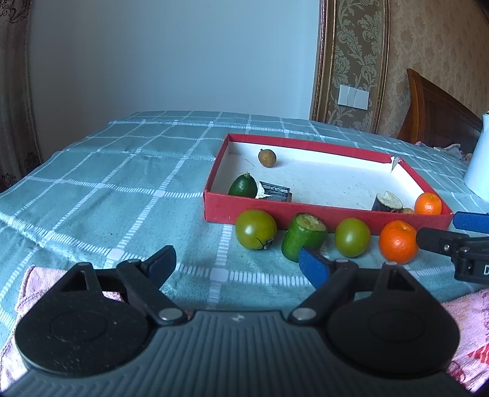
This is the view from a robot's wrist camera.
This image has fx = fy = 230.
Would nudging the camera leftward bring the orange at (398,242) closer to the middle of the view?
no

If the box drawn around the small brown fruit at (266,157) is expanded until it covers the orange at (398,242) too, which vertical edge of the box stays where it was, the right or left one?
left

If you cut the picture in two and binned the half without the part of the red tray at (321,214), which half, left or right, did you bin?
left

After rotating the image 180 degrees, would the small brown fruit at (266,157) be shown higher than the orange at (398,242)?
no

